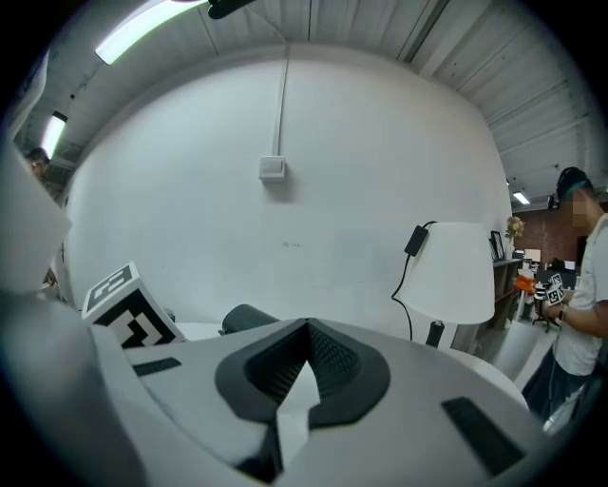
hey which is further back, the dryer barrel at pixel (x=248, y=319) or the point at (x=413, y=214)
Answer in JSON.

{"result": "point at (x=413, y=214)"}

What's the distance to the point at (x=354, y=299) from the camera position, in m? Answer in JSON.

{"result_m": 0.495}

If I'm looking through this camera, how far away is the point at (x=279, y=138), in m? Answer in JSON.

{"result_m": 0.480}

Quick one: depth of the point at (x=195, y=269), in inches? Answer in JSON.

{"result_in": 19.1}

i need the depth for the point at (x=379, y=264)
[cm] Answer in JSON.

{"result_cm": 49.6}

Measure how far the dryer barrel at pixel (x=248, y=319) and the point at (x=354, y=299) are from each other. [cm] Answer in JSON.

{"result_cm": 41.2}

